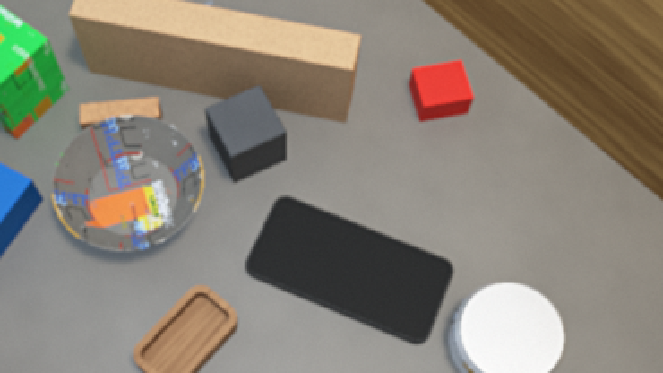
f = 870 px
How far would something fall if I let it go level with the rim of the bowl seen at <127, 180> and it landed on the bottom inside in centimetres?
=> Roughly 2.6 cm.
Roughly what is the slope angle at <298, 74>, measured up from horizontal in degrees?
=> Roughly 90 degrees.
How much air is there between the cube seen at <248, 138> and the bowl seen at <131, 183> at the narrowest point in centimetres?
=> Roughly 2.0 cm.
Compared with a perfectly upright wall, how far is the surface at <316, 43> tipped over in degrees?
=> Roughly 90 degrees.
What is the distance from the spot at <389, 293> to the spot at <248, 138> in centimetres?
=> Roughly 16.7 cm.
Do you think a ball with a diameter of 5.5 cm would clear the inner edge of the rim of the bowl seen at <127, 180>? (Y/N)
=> Y.
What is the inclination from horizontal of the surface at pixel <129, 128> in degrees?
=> Roughly 50 degrees.
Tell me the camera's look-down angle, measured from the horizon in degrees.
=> Roughly 64 degrees.
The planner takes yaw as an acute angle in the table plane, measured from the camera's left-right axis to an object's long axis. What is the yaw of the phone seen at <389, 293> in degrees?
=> Roughly 22 degrees.
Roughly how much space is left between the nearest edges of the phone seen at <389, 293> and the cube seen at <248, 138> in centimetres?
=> Roughly 3.1 cm.
